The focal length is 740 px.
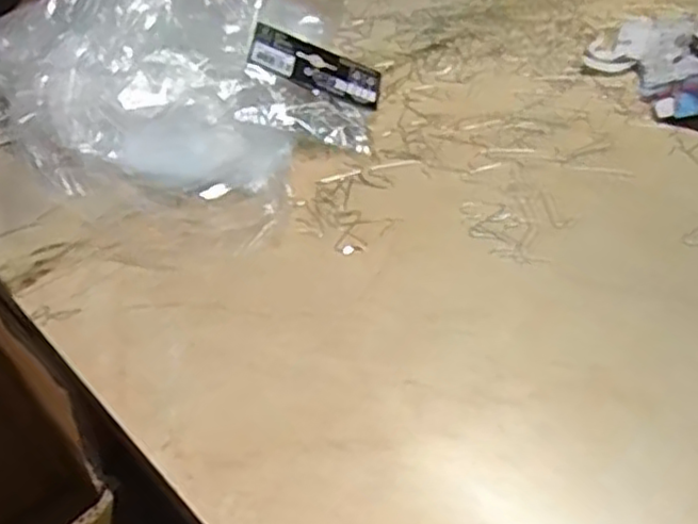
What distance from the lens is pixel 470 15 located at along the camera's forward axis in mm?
629

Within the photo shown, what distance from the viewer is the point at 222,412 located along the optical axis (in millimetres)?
363

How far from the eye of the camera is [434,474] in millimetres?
340

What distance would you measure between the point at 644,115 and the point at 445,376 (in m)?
0.273

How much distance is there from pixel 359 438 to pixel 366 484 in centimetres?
2.3

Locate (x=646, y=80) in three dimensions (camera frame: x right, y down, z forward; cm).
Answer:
(22.1, -13.5, 54.6)

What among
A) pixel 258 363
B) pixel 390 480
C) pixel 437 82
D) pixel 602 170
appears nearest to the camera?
pixel 390 480

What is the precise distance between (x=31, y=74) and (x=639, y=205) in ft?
1.292

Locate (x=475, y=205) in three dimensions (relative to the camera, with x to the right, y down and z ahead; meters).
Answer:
(0.080, -0.036, 0.462)

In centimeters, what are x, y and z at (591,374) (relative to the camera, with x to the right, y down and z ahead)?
(12.4, 5.7, 37.3)

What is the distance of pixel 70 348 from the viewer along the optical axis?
1.314ft

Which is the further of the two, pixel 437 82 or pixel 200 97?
pixel 437 82

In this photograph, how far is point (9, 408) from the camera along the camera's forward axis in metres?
0.848

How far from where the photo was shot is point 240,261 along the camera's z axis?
43.8 centimetres

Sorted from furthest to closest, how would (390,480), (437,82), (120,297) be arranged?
1. (437,82)
2. (120,297)
3. (390,480)

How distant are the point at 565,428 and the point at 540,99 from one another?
0.905ft

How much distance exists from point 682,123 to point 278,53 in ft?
0.944

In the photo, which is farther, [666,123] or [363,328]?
[666,123]

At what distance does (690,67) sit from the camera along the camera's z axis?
0.535 metres

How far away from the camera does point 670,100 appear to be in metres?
0.513

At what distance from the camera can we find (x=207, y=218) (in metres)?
0.464

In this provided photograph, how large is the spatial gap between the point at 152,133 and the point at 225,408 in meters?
0.222
